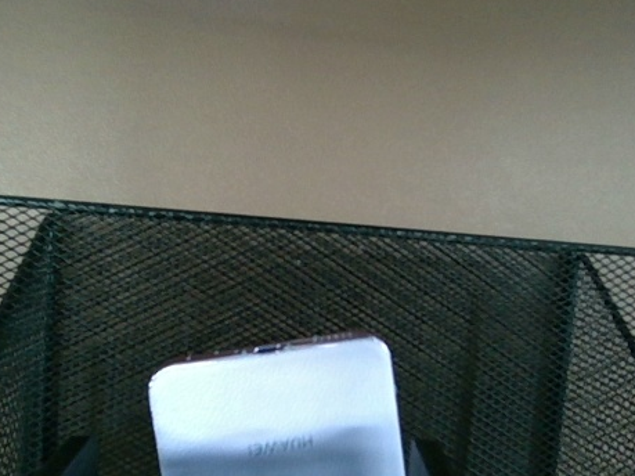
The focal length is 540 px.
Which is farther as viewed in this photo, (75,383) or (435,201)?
(435,201)

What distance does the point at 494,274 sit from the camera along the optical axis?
0.847 ft

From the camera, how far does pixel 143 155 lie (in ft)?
0.767

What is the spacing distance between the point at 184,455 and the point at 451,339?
0.474ft

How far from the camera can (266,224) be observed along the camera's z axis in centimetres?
23.8

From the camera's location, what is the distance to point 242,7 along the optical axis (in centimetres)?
24.1

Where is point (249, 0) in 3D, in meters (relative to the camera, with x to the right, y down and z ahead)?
(-0.030, -0.106, 0.241)

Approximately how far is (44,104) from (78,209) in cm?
7.0

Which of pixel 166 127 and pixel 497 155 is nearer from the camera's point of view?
pixel 166 127

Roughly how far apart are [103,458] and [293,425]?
0.397ft

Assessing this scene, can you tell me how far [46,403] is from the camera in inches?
8.85

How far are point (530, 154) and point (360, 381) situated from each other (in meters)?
0.158

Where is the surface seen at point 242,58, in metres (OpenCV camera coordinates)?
(-0.034, -0.080, 0.241)

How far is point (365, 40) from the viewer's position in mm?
249

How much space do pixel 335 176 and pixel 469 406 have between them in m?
0.127

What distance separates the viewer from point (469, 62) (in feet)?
0.843

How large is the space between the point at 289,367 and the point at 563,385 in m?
0.164

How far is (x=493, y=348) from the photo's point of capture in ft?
0.847

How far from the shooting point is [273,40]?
24.3 centimetres

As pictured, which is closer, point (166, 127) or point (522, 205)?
point (166, 127)

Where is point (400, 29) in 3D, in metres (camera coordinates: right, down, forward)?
(0.038, -0.096, 0.252)
